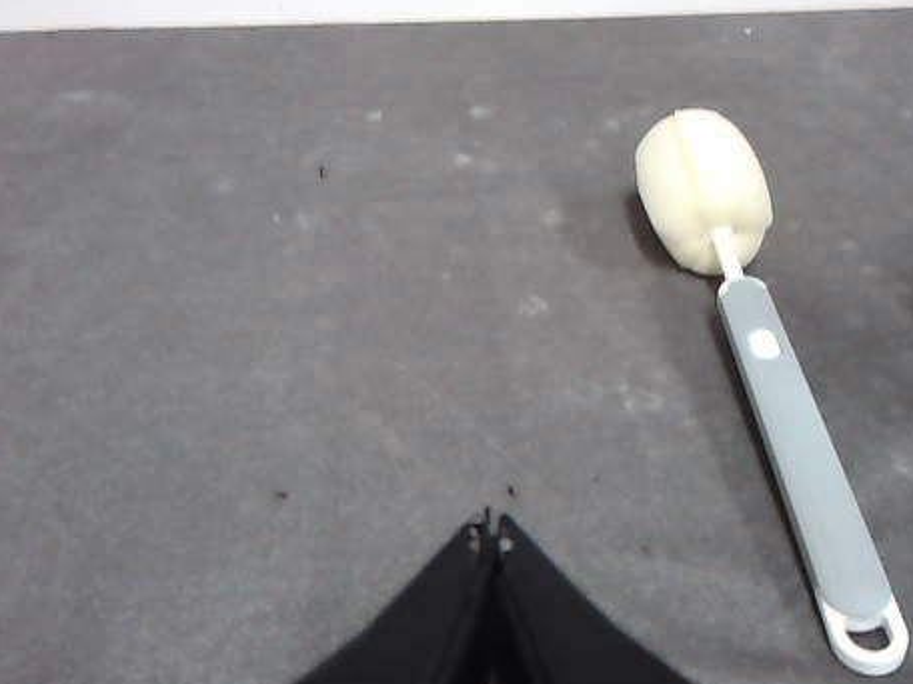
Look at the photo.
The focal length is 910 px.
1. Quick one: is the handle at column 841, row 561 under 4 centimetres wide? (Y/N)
Y
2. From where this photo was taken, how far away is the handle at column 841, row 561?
around 9.9 inches
